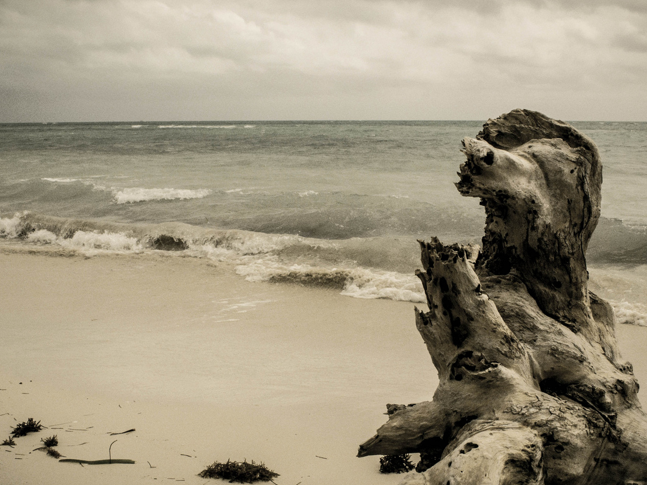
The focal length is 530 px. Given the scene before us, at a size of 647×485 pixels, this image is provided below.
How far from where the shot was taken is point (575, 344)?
292 cm

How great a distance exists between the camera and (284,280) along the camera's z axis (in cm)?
980

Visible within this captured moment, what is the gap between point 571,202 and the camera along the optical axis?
3.27 meters

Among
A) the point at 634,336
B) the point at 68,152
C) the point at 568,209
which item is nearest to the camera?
the point at 568,209

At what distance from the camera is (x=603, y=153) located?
29634 mm

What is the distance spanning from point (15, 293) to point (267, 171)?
16.2 metres

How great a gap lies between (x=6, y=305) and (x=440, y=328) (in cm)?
782

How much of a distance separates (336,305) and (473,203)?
32.2 ft

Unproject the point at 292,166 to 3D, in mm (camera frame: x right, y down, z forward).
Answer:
(-1488, -3733, 26312)

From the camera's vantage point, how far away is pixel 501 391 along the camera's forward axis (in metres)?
2.49

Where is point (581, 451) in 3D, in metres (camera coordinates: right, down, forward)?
(1.21, 0.98, 2.42)

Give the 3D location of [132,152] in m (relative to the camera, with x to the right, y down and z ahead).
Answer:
(-12.54, -5.90, 35.44)

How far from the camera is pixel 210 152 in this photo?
113 feet

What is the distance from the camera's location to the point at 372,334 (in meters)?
7.17

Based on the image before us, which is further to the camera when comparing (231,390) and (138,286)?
(138,286)

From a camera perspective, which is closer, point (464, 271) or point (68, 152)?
point (464, 271)

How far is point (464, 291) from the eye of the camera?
2.67m

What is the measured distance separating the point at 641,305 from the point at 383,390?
498 centimetres

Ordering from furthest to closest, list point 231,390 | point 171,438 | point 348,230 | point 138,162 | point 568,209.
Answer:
point 138,162, point 348,230, point 231,390, point 171,438, point 568,209

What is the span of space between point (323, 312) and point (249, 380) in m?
2.63

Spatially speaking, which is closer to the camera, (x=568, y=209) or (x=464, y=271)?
(x=464, y=271)

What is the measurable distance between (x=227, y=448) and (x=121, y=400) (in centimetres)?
147

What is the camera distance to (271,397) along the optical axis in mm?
5189
